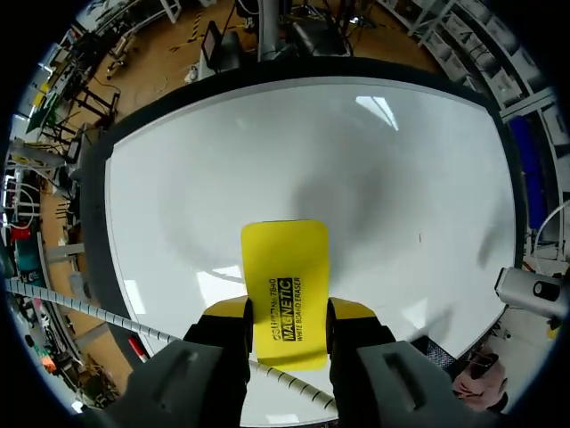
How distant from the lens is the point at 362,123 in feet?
0.67

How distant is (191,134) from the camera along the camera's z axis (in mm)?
201

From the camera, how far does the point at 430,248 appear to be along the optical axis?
0.671ft

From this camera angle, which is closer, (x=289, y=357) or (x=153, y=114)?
(x=289, y=357)

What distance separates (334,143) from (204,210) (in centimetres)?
17.0

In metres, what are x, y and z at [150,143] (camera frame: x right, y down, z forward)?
(-0.199, -0.108, 0.199)

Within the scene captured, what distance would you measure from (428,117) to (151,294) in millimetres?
498

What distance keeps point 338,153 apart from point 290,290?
166 millimetres

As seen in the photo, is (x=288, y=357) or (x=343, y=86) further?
(x=343, y=86)

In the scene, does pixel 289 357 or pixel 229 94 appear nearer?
pixel 289 357

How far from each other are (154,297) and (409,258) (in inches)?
13.75

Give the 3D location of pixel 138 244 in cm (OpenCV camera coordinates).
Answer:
(-21.0, 3.6, 19.7)

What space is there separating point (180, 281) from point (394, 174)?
0.30 metres

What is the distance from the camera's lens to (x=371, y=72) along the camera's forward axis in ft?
0.68

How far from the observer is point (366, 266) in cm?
20.2

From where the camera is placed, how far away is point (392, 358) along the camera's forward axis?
0.04 meters

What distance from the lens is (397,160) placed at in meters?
0.20

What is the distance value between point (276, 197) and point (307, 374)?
0.809 feet

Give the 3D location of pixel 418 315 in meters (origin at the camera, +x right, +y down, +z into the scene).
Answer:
(0.191, 0.143, 0.203)

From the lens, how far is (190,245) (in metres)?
0.20

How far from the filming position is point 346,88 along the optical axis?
0.20 metres
